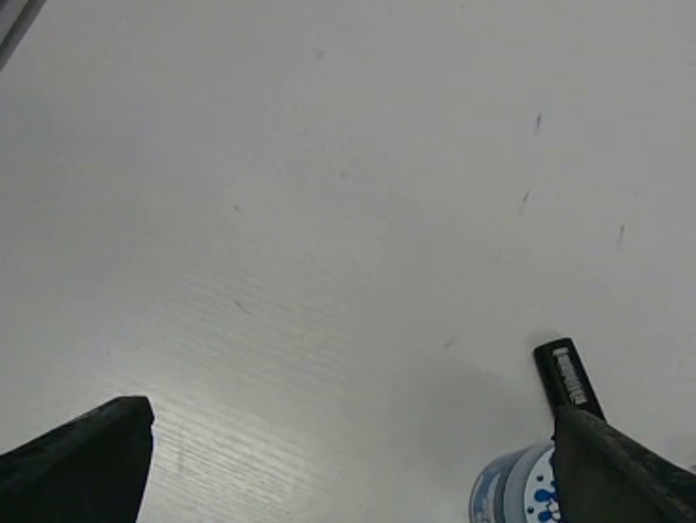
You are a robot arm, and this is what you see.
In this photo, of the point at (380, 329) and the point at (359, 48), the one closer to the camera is the point at (380, 329).
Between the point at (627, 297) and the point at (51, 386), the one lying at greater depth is the point at (627, 297).
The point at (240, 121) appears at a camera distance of 0.437 metres.
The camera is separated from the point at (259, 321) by 0.396 metres.
